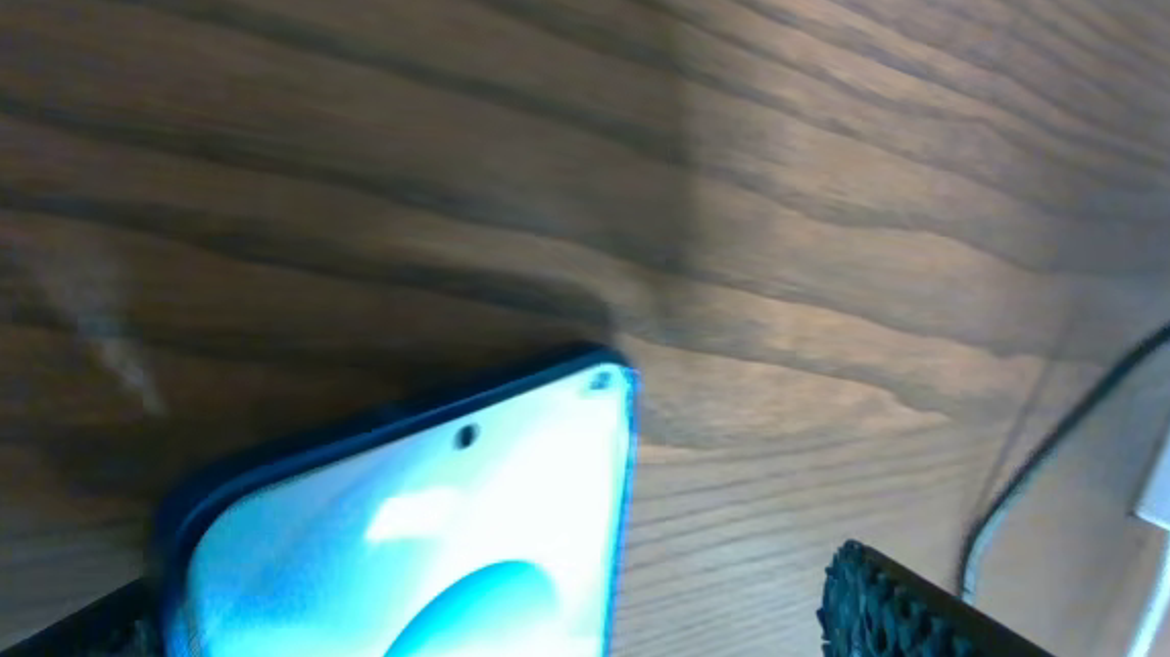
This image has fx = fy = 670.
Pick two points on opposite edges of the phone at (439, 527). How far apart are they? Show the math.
Actual size ≈ 7.2 cm
Edges: (156, 527), (621, 527)
Size in pixels = 621 - 156 = 465 px
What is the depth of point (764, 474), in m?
0.155
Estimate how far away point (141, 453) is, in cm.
8.5
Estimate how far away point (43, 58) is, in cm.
6.8
